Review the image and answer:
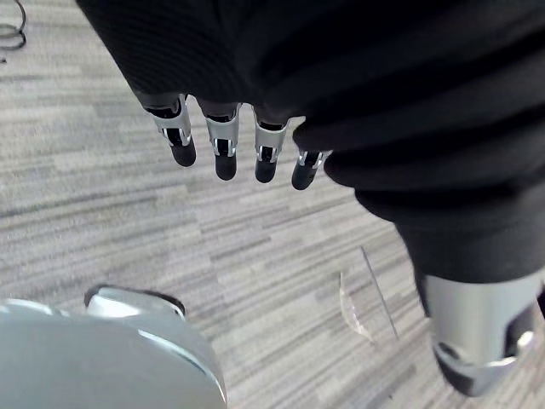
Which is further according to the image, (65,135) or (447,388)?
(447,388)

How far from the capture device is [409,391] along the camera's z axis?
0.774 m

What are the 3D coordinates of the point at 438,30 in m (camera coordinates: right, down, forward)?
(0.025, -0.029, 0.041)

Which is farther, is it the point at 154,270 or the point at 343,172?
the point at 154,270

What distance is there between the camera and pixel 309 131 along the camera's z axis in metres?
0.080

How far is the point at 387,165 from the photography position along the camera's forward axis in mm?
66

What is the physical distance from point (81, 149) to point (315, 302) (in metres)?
0.659

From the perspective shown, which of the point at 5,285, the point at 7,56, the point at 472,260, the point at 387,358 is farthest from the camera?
the point at 387,358

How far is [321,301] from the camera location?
716 mm

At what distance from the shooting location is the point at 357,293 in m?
0.778

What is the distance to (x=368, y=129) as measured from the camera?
2.53 inches

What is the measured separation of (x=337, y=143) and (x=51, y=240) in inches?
23.91

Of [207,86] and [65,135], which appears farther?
[65,135]

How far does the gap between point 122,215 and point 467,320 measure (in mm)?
610

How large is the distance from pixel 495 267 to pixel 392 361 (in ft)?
2.871

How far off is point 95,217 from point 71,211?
0.139 feet

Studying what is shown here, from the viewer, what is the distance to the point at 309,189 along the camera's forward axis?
2.603 feet

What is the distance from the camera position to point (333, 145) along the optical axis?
78 millimetres

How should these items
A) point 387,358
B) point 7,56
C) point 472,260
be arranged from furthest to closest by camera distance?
point 387,358 > point 7,56 > point 472,260

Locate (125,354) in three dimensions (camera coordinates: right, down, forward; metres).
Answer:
(-0.129, 0.118, 0.217)

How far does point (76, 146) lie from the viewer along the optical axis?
539mm

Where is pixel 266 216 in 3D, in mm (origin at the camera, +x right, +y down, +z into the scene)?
(-38, 8, 701)

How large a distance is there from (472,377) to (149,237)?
1.911ft
